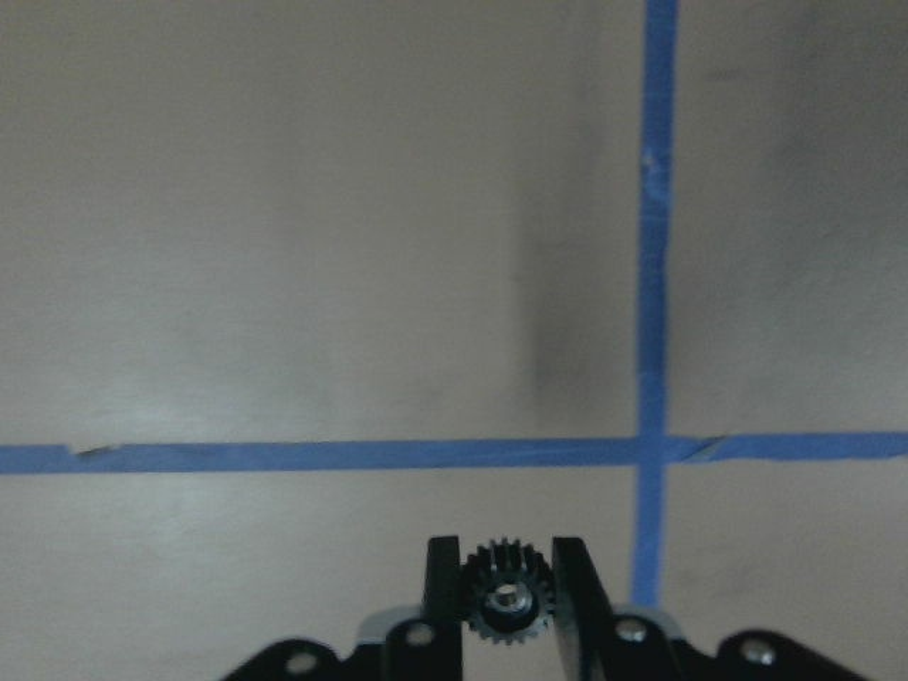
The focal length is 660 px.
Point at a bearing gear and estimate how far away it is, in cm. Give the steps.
Position in the image: (505, 578)
Edge pixels: (504, 538), (510, 643)
Span in pixels = sqrt((510 - 504)^2 + (643 - 538)^2) = 105 px
Actual span: about 2.3 cm
Distance = focal length * actual span / span in pixels = 660 * 2.3 / 105 = 14.5 cm
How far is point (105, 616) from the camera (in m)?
0.225
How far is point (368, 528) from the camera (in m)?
0.222
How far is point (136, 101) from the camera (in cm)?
19.3
